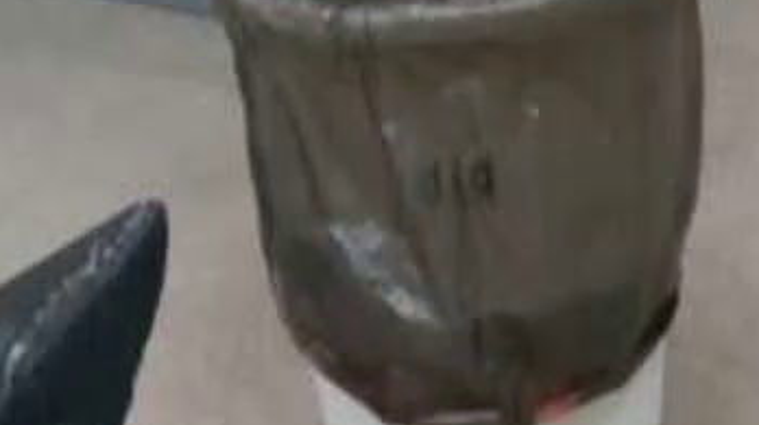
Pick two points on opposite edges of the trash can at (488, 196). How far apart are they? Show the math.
Real size ≈ 21.4 cm
Edge pixels: (263, 240), (698, 156)
Size in pixels = √((698 - 263)² + (240 - 156)²) = 443 px
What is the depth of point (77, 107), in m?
1.069
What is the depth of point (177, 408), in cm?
70.2
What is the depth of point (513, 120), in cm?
44.4
